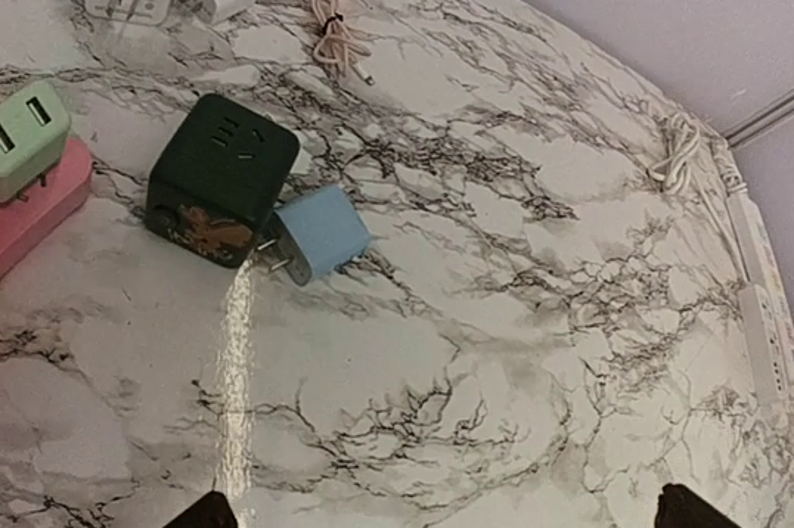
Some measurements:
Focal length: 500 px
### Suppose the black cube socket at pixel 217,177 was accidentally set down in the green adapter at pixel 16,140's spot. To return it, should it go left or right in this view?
Right.

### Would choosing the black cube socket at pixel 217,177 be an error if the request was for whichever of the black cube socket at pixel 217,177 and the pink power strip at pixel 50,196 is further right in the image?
No.

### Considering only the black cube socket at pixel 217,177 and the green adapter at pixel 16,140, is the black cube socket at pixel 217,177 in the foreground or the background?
The background.

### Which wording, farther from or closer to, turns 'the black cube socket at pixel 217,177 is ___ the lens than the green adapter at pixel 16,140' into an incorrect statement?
Closer to.

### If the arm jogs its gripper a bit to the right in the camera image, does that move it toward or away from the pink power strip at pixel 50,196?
Away from.

